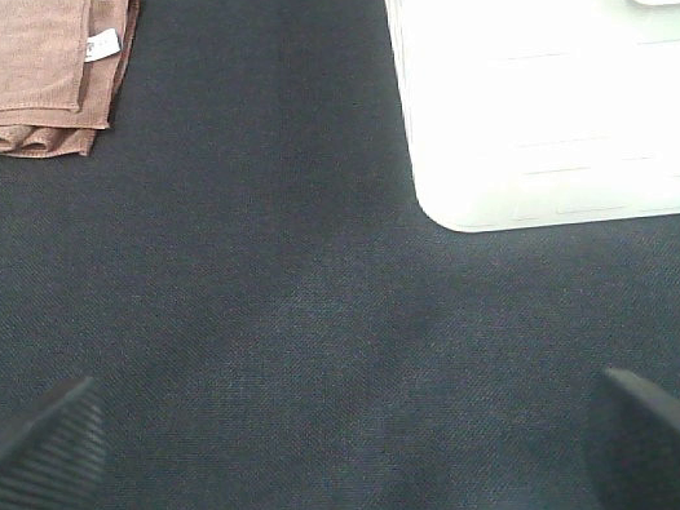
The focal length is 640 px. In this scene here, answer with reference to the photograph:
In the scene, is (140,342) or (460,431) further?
(140,342)

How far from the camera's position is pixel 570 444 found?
1.073 ft

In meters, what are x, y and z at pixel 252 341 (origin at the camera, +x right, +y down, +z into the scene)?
(-0.050, 0.049, 0.368)

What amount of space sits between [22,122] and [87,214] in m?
0.09

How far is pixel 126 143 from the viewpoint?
457mm

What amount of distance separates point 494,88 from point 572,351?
155 millimetres

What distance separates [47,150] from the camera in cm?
45.3

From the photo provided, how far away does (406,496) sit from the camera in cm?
31.9

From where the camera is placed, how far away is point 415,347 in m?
0.36

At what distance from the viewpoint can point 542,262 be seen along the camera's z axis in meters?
0.39

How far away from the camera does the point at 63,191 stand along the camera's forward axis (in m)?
0.44

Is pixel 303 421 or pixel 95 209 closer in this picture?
pixel 303 421

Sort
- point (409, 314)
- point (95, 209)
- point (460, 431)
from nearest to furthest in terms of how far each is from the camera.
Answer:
point (460, 431) → point (409, 314) → point (95, 209)

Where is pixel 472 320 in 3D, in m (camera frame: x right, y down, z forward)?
(0.075, 0.037, 0.367)

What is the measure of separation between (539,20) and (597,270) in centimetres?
17.9

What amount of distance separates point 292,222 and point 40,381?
6.71 inches

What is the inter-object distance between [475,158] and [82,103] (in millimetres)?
294

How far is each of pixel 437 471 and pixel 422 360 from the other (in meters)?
0.06

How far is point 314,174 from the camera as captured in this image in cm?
43.2

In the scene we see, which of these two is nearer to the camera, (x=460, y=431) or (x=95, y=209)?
(x=460, y=431)

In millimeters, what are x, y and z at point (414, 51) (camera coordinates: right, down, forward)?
(34, -93, 294)

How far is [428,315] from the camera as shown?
1.215 ft

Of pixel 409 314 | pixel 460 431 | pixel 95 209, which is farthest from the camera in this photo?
pixel 95 209
